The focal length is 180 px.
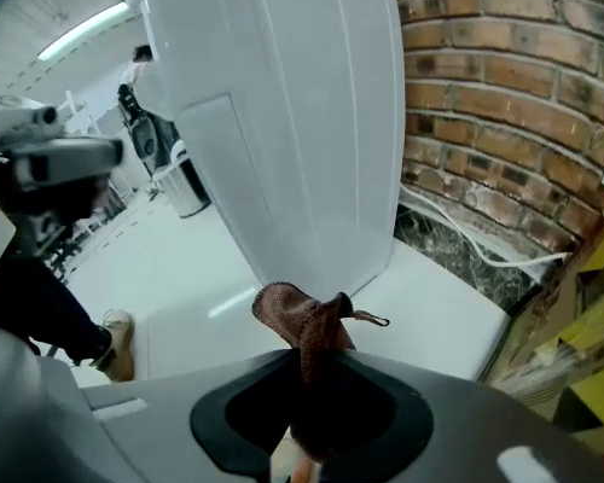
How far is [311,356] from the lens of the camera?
0.092 m

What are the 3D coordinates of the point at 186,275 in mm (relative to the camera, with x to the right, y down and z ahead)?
(-418, 117, 597)

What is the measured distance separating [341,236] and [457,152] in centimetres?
29.1

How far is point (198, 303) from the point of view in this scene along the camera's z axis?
48.7cm

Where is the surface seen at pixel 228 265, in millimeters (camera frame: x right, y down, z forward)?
(-244, 76, 585)

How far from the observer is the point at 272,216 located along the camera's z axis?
0.670 feet

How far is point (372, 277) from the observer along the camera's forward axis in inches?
16.02

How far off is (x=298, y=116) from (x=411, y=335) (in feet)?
1.324

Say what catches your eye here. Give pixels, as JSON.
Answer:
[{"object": "cloth", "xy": [306, 331]}]

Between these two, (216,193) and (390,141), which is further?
(390,141)

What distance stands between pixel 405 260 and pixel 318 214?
33.4 centimetres

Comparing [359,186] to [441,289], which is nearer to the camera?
[359,186]

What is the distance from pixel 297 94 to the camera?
0.494 ft

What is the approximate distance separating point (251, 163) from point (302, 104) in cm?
7.6

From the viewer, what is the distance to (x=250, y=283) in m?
0.501

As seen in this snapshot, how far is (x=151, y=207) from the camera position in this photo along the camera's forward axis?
1.504m

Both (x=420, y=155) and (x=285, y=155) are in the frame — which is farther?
(x=420, y=155)

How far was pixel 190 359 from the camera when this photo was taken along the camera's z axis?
0.360 meters
